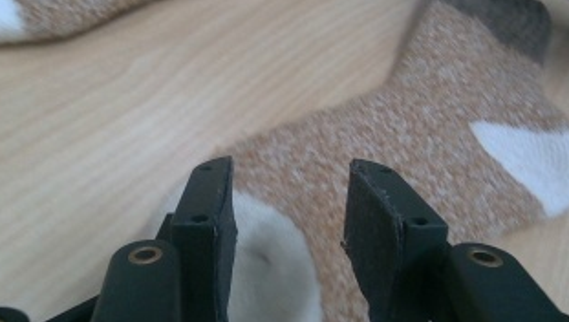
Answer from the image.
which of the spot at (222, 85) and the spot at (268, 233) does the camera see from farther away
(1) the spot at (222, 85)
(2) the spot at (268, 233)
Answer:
1
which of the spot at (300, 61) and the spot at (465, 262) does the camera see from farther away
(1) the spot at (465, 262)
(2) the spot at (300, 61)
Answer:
2
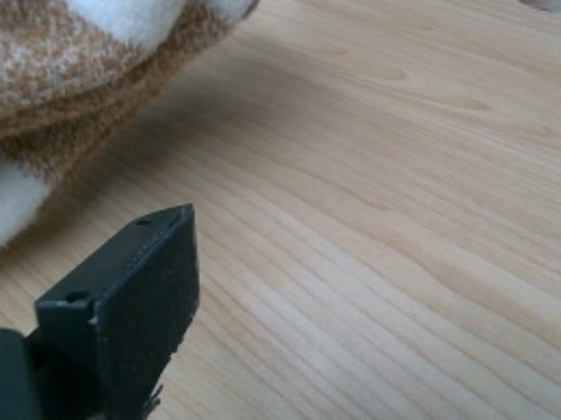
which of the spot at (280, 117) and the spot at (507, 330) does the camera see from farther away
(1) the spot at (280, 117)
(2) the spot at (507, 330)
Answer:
1
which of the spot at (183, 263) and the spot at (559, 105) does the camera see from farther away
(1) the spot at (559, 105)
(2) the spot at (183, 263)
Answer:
1
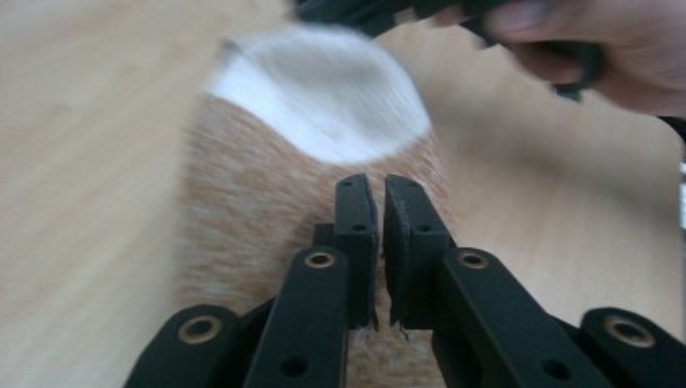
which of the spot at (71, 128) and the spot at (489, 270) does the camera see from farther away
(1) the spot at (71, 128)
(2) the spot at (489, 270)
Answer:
1
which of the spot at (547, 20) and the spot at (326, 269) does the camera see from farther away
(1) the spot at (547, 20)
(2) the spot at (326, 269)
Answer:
1
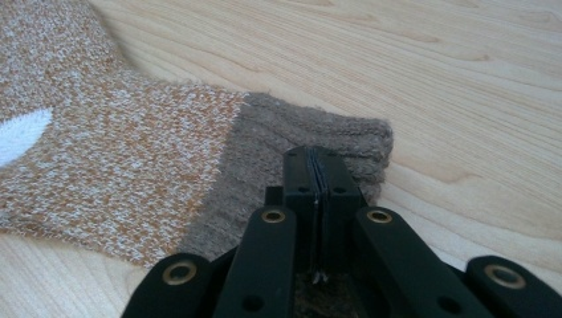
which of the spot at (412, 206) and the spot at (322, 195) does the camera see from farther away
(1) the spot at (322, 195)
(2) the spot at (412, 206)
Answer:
2
